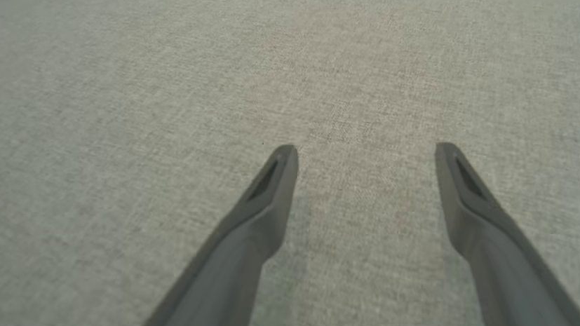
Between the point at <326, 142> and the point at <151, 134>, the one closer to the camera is the point at <326, 142>.
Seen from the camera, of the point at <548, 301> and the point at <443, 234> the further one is the point at <443, 234>.
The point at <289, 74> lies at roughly 6.5in from the camera.
